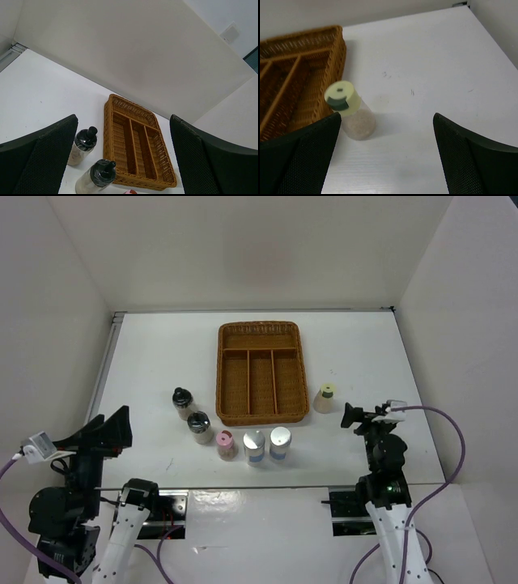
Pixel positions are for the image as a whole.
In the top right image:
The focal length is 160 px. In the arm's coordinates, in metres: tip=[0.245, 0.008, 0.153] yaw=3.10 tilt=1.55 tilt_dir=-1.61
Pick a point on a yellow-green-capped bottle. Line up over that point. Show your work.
Yellow-green-capped bottle: pixel (346, 109)
Where the gripper would land: (405, 161)
Error right in the picture ≈ -0.072 m
Error up in the picture ≈ 0.050 m
Picture right, in the arm's axes = (cos(yaw), sin(yaw)) = (cos(3.10), sin(3.10)) = (-0.999, 0.042)
Picture up, in the arm's axes = (-sin(yaw), cos(yaw)) = (-0.042, -0.999)
Move = error right × picture right + error up × picture up = -0.072 × (-0.999, 0.042) + 0.050 × (-0.042, -0.999) = (0.070, -0.053) m
Goal = tip + move = (0.245, 0.008) + (0.070, -0.053) = (0.315, -0.045) m
Length of the move = √(0.070² + (-0.053)²) = 0.088 m
Lined up to begin with (within 0.02 m)? 0.088 ≥ 0.02, so no
